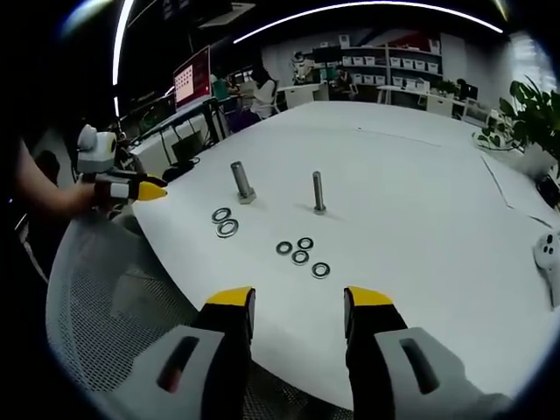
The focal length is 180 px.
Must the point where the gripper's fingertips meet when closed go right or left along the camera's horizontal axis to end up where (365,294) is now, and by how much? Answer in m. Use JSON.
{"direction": "right", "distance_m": 0.032}

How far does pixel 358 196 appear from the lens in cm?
26.7

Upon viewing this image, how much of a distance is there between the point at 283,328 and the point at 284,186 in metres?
0.229

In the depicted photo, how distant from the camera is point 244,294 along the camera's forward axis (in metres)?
0.093

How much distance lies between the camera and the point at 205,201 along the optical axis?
0.333 m

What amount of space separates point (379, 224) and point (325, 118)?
0.573 m

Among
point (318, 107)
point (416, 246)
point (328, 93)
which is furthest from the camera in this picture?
point (328, 93)

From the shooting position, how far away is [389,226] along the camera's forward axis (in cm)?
21.2

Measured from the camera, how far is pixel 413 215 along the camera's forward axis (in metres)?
0.216

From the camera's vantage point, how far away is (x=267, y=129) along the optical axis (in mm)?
646

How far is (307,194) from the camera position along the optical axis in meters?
0.290

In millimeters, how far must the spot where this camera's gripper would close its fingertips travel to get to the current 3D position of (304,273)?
60

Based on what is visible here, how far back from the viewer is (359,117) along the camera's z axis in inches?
24.51

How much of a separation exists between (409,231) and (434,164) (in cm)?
22.5

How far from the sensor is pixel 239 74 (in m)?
3.498

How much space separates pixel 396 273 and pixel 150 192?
0.350 m

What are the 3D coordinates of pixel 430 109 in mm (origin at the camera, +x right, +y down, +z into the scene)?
(1988, -1411, 1806)

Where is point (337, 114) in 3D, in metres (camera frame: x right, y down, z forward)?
(0.190, -0.398, 0.696)

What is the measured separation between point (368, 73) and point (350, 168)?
5.245 m

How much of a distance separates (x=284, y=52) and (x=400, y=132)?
5437 mm

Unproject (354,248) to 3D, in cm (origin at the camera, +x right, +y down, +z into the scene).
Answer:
(7.1, 4.6, 19.8)

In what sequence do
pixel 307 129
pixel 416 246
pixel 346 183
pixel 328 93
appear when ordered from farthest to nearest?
pixel 328 93 > pixel 307 129 > pixel 346 183 > pixel 416 246

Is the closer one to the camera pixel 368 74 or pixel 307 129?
pixel 307 129

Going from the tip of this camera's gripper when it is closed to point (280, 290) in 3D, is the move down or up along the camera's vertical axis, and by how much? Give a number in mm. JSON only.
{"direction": "down", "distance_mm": 28}

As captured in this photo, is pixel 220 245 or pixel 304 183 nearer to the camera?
pixel 220 245

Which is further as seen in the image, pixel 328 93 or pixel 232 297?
pixel 328 93

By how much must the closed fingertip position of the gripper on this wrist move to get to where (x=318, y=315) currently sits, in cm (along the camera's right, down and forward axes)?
(1.2, 4.4, 2.0)
